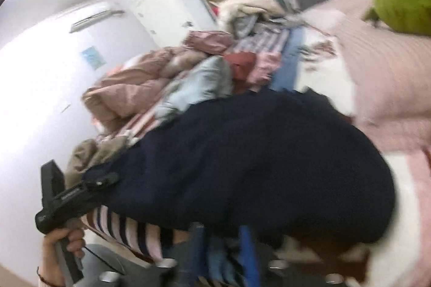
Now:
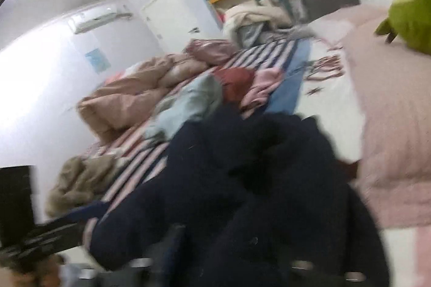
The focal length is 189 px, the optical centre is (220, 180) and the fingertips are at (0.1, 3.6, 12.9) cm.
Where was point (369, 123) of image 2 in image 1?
[360, 88]
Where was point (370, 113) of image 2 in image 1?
[359, 79]
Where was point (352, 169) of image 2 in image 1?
[348, 118]
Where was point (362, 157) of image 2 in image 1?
[355, 110]
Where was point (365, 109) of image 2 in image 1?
[356, 79]
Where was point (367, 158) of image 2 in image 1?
[359, 109]
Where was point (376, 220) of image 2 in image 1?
[373, 146]
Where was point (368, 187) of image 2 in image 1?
[363, 125]
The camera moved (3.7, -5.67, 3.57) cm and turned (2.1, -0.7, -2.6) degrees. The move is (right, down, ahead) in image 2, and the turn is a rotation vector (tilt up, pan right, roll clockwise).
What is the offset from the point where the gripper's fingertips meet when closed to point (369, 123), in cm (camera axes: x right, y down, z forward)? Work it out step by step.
Same point in image 1: (360, 88)
Lens distortion: too large to triangulate
Estimated depth ≈ 16.8 cm
Right of the camera ≈ 18.3 cm
Down from the camera ≈ -7.0 cm
From the fingertips = (right, down, depth) − fingertips = (18.3, -7.0, 16.8) − (0.1, 3.6, 12.9) = (18.2, -10.6, 3.9) cm
Between the fingers? no
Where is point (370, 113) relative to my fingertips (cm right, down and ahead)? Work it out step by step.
Same point in image 1: (359, 79)
Lens distortion: too large to triangulate
Estimated depth ≈ 16.8 cm
Right of the camera ≈ 18.9 cm
Down from the camera ≈ -8.5 cm
From the fingertips = (right, down, depth) − fingertips = (18.9, -8.5, 16.8) − (0.1, 3.6, 12.9) = (18.8, -12.1, 3.9) cm
Between the fingers? no
